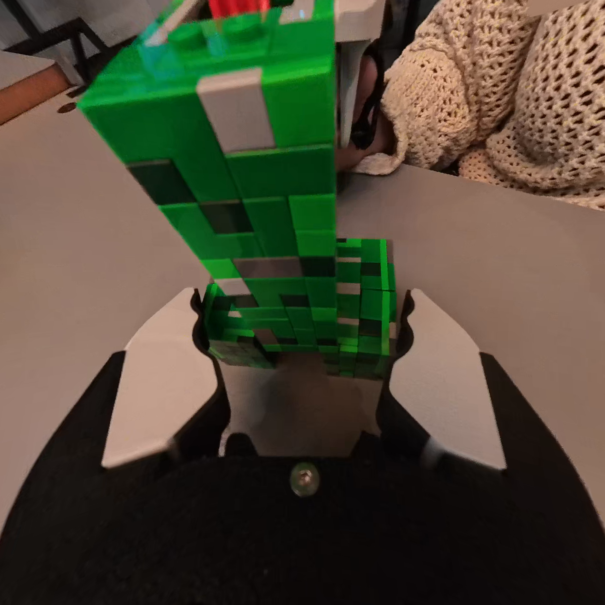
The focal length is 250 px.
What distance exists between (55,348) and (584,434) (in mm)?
329

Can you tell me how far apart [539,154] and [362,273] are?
0.878 feet

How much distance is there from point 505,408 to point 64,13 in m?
4.45

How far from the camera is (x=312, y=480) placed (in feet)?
0.17

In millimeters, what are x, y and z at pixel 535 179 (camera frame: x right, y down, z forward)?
(233, -123, 254)

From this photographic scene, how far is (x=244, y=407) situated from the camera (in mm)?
151

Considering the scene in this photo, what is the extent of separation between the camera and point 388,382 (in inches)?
2.93

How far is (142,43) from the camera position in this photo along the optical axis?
0.04 metres

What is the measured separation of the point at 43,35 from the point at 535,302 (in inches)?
118.62

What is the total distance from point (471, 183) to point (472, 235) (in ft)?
0.20

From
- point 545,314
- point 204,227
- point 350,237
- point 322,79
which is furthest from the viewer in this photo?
point 350,237

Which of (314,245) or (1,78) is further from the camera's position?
(1,78)

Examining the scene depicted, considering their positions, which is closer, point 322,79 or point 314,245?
point 322,79

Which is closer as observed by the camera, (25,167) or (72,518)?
(72,518)

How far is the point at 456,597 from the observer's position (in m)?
0.04

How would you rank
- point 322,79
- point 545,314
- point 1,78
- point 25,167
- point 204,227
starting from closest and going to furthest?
1. point 322,79
2. point 204,227
3. point 545,314
4. point 25,167
5. point 1,78

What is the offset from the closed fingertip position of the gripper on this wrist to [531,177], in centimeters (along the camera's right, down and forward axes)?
(23.2, -11.8, 11.4)

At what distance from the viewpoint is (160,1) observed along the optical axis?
9.956 ft

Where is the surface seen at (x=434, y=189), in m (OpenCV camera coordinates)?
(0.114, -0.098, 0.220)

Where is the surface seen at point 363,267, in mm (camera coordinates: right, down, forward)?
(30, -17, 126)

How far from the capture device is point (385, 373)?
0.433 ft

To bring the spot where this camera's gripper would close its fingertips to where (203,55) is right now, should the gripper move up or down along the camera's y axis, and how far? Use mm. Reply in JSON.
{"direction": "up", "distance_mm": 27}

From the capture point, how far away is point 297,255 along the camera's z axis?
0.06 m

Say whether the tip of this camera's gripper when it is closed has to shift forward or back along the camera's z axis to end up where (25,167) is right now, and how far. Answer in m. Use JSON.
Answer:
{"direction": "forward", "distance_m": 0.188}

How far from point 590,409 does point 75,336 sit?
325 millimetres

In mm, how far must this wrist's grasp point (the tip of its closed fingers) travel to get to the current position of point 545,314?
150

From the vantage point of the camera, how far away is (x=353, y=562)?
4.0 cm
